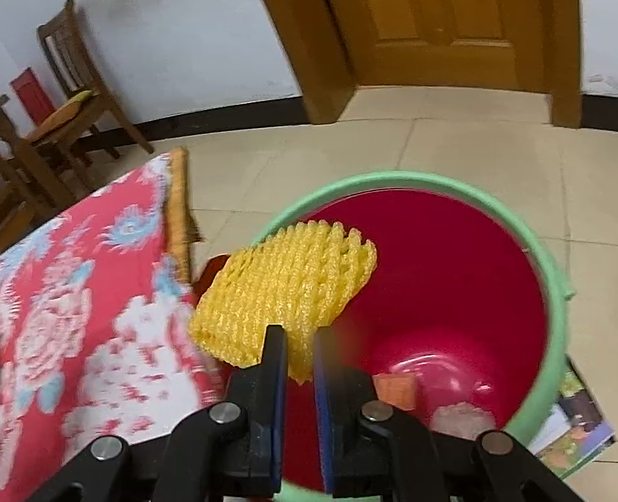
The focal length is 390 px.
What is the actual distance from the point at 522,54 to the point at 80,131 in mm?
1830

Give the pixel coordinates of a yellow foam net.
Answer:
(282, 286)

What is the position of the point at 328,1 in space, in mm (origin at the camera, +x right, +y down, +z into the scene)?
(79, -953, 1258)

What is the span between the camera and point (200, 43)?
134.2 cm

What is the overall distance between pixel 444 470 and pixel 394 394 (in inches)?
13.83

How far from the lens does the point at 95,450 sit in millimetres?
60

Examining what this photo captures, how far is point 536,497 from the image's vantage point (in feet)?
0.168

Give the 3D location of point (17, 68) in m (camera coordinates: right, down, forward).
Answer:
(-1.976, -1.221, 1.840)

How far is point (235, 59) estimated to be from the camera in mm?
1352

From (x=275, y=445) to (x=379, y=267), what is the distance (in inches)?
11.43

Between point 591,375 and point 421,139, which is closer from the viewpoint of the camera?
point 591,375

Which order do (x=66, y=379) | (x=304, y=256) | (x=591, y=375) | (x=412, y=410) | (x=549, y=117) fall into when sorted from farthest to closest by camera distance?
(x=549, y=117) > (x=591, y=375) > (x=412, y=410) > (x=66, y=379) > (x=304, y=256)

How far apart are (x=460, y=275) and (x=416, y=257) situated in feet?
0.140

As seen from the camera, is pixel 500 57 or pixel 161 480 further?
pixel 500 57

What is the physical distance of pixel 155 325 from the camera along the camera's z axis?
0.253 meters

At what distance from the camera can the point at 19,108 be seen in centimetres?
187.4

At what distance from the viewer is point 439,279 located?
345 millimetres

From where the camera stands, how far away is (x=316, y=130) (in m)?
1.423
